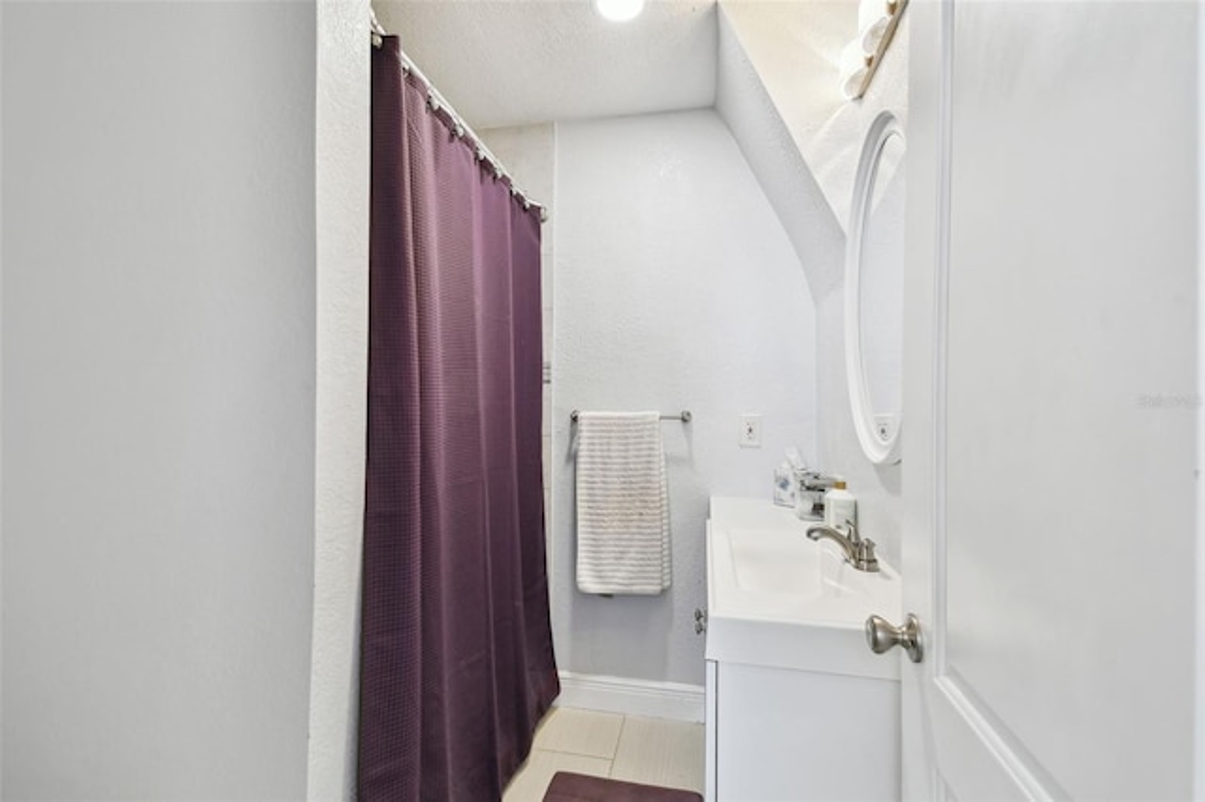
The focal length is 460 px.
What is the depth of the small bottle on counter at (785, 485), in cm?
158.2
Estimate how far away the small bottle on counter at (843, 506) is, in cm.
122.3
